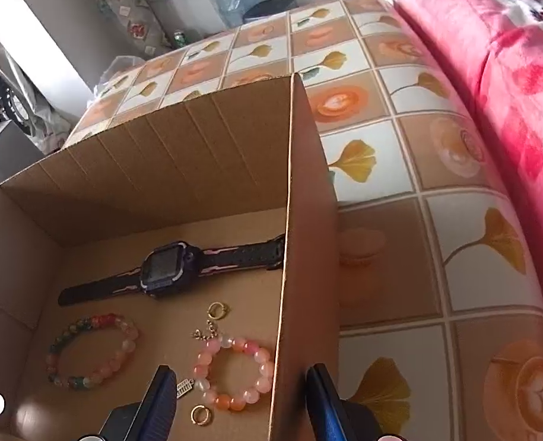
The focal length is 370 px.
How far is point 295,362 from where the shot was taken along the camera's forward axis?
11.2cm

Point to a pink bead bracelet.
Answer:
[232,374]

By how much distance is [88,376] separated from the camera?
0.783 ft

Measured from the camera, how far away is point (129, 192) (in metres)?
0.283

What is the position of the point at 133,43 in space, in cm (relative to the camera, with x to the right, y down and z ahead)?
(-73.5, -103.2, 177.6)

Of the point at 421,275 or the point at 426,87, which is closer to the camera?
the point at 421,275

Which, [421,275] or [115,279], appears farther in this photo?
[115,279]

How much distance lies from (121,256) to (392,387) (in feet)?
0.825

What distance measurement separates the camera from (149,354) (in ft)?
0.788

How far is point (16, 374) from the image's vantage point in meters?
0.254

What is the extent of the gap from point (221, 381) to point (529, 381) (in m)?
0.190

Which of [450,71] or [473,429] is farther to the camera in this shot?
[450,71]

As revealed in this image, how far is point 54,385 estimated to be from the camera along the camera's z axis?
245 mm

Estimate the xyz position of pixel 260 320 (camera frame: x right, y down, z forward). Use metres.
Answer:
(-0.007, 0.066, 0.234)

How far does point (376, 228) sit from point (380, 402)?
0.391 feet

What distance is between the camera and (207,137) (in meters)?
0.242

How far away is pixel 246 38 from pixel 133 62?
1.410 metres

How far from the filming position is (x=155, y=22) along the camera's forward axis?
1761 mm
